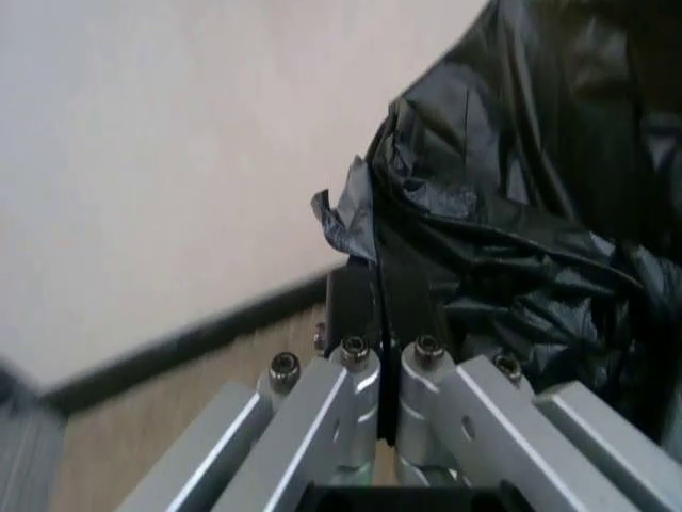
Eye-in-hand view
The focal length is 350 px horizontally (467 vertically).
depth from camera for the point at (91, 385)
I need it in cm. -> 49.8 cm
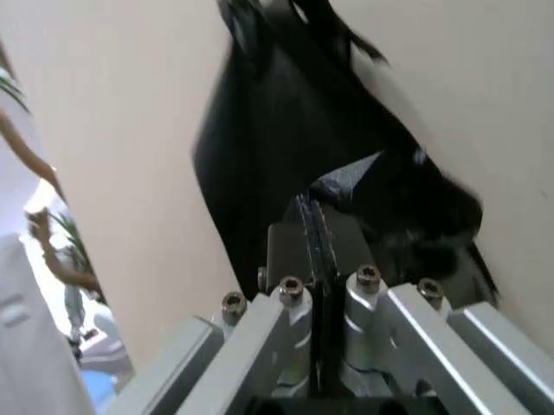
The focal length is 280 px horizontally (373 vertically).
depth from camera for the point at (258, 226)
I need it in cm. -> 40.4 cm
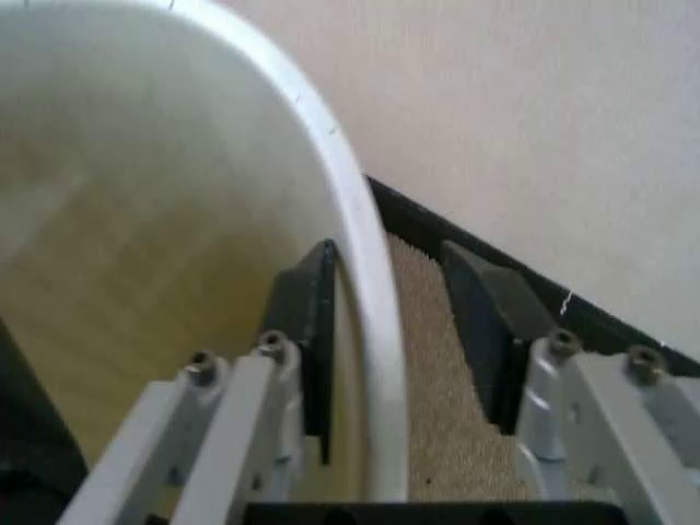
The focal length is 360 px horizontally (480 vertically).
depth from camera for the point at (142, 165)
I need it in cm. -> 18.2 cm
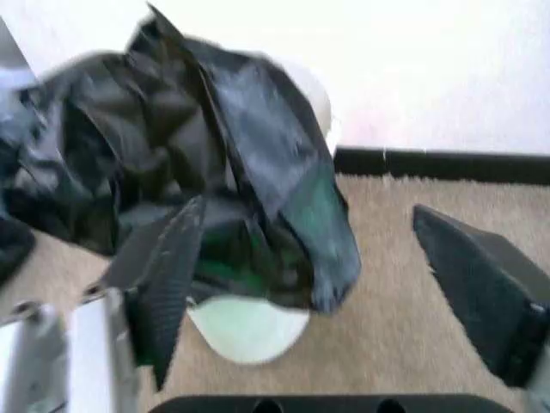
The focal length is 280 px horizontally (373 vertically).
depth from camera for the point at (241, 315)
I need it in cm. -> 32.3 cm
